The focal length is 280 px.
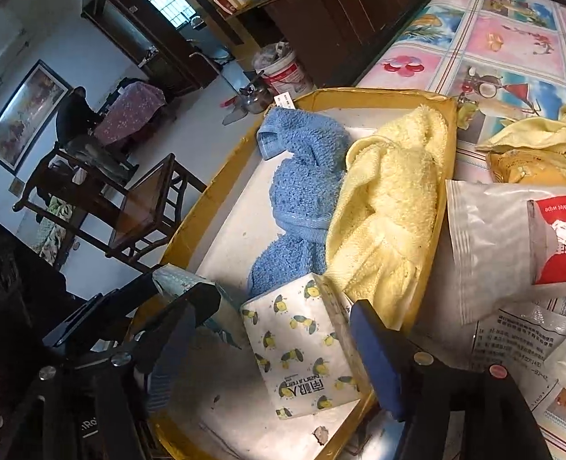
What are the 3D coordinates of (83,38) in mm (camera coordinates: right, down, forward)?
(-3299, -3229, 2895)

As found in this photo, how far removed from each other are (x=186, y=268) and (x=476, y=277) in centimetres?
22.4

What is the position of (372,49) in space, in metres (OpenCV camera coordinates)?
(0.122, -0.239, 0.299)

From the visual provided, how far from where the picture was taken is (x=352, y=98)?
20.8 centimetres

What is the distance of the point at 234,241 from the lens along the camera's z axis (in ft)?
0.799

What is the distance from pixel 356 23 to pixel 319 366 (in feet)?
5.015

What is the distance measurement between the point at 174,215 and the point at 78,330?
3.455ft

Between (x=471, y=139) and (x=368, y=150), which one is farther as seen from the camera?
(x=471, y=139)

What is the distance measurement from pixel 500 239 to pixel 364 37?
150.7 centimetres

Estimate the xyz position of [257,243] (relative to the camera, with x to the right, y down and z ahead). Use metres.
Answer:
(-0.022, 0.012, 0.230)

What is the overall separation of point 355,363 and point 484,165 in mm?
165

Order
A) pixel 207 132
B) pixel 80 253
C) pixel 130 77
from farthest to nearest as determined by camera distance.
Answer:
pixel 130 77 → pixel 80 253 → pixel 207 132

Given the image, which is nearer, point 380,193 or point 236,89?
point 380,193

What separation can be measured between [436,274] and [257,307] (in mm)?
109

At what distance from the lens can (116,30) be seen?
2992 mm

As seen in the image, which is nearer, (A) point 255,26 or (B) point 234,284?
(B) point 234,284

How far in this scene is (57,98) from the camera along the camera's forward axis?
313.0 cm

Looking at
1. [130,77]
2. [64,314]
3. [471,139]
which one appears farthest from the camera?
[130,77]

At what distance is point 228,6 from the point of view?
1396 millimetres

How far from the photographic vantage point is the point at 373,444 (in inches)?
4.63

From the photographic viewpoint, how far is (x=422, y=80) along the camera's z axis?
22.9 cm

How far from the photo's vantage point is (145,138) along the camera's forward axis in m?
3.426

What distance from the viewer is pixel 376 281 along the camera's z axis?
0.474 ft
